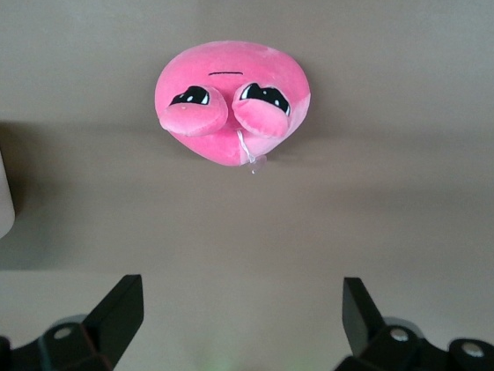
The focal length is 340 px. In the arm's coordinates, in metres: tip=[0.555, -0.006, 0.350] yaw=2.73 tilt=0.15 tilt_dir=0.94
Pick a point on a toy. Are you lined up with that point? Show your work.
Toy: pixel (232, 98)
Spot straight below the gripper: (266, 139)
Offset right in the image ≈ -0.029 m
Offset up in the image ≈ 0.074 m
Image right, in the arm's axes = (cos(yaw), sin(yaw)) = (cos(2.73), sin(2.73)) = (-0.916, 0.400)
Image up, in the arm's axes = (-sin(yaw), cos(yaw)) = (-0.400, -0.916)
Move = offset right × image right + offset up × image up = -0.029 × (-0.916, 0.400) + 0.074 × (-0.400, -0.916) = (-0.003, -0.079) m
Target = tip + move = (0.555, -0.006) + (-0.003, -0.079) = (0.552, -0.085) m
Length of the move = √((-0.003)² + (-0.079)²) = 0.079 m
Lined up (within 0.02 m)? 0.079 ≥ 0.02, so no
